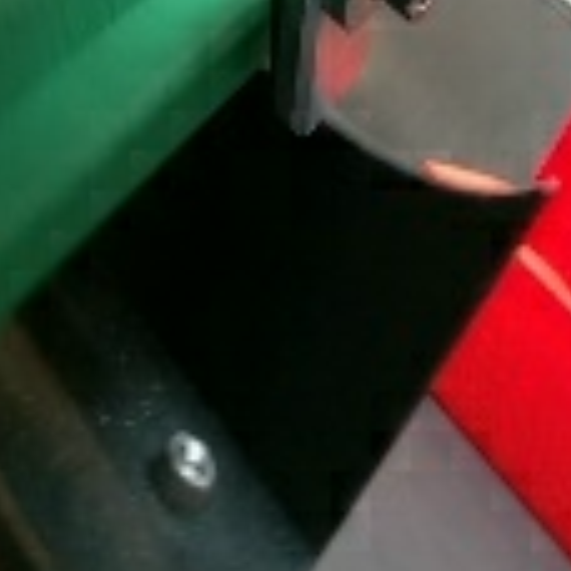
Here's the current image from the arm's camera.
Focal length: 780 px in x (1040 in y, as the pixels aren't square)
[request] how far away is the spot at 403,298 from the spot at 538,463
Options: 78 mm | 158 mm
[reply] 158 mm
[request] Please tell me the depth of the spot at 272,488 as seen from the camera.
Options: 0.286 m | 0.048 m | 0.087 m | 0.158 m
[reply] 0.158 m
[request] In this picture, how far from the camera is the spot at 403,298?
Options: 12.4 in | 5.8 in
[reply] 5.8 in
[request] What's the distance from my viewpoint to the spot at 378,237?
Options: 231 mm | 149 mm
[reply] 149 mm
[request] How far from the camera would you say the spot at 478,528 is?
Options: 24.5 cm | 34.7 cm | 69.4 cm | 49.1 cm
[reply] 24.5 cm
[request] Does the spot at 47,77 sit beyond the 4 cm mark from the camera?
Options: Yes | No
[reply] Yes
